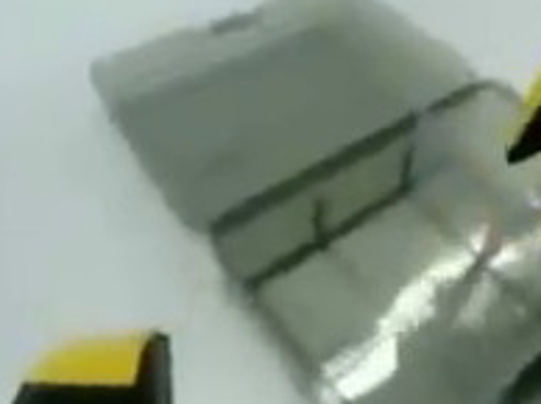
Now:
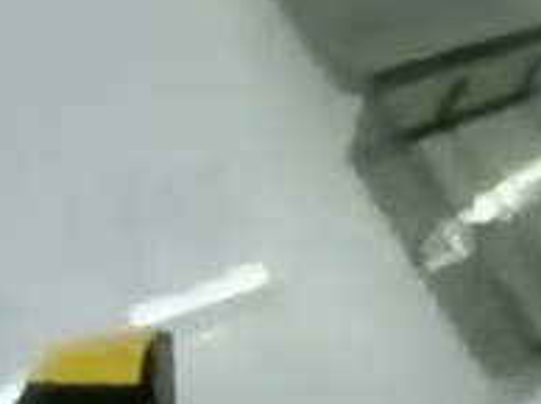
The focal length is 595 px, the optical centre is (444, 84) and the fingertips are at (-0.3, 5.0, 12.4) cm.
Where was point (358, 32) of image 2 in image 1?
[216, 167]
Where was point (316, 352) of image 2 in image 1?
out of view
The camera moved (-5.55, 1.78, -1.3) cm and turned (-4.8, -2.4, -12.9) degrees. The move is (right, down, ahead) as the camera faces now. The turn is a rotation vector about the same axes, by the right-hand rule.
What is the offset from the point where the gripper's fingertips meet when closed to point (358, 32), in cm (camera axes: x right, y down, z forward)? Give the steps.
Match in image 1: (216, 167)
Lens distortion: too large to triangulate
Estimated depth ~ 25.2 cm
Right of the camera = (x - centre x) * depth / focal length = (358 - 444) * 25.2 / 595 = -3.6 cm
Down from the camera = (y - centre y) * depth / focal length = (32 - 84) * 25.2 / 595 = -2.2 cm
From the fingertips = (right, down, depth) - fingertips = (-3.6, -2.2, 25.2) - (-0.3, 5.0, 12.4) = (-3.3, -7.2, 12.8) cm
Between the fingers? no
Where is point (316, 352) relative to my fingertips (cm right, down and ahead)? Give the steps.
Match in image 1: out of view, so can't triangulate
Estimated depth ~ 18.8 cm
Right of the camera ~ -4.5 cm
Down from the camera ~ 9.3 cm
From the fingertips = (right, down, depth) - fingertips = (-4.5, 9.3, 18.8) - (-0.3, 5.0, 12.4) = (-4.2, 4.3, 6.4) cm
Between the fingers? no
